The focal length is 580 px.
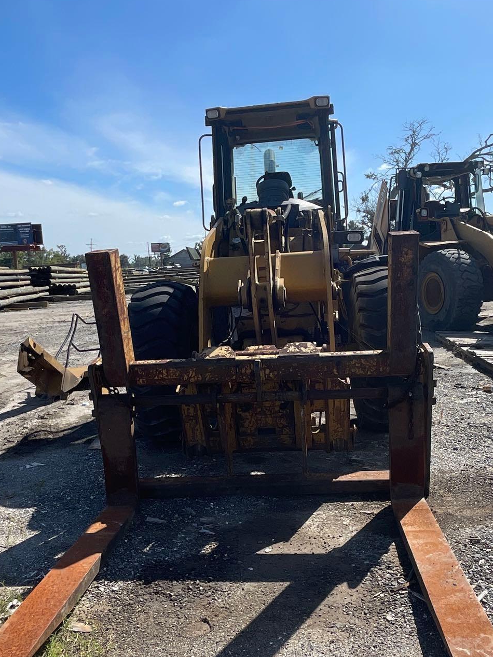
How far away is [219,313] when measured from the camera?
218 inches

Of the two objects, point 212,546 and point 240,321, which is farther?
point 240,321

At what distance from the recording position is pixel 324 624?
8.28ft

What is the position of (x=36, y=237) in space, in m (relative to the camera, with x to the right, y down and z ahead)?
(-12.80, -5.44, 36.72)

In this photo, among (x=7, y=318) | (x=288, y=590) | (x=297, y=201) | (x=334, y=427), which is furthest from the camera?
(x=7, y=318)

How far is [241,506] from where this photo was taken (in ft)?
12.7

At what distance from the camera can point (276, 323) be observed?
198 inches

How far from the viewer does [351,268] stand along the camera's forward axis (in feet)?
18.2

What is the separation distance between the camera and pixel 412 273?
328 cm

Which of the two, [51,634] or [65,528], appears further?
[65,528]

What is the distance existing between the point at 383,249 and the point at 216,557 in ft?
39.4

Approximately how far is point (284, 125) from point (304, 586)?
16.1ft

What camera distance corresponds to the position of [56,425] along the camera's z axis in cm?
607

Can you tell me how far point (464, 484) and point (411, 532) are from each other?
1197 millimetres

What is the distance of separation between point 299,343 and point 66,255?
48.3m

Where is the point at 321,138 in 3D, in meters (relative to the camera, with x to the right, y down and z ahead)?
(0.79, -1.96, 6.30)

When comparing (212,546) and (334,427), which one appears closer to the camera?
(212,546)

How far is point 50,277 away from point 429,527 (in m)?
26.2

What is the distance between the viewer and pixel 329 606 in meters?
2.66

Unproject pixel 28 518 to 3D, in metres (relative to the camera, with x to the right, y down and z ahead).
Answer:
(-1.47, 1.29, 3.87)

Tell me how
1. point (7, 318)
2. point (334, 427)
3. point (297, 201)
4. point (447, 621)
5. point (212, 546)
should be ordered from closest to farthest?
point (447, 621)
point (212, 546)
point (334, 427)
point (297, 201)
point (7, 318)

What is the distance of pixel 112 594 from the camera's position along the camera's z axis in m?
2.87

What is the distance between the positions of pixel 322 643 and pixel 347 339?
140 inches
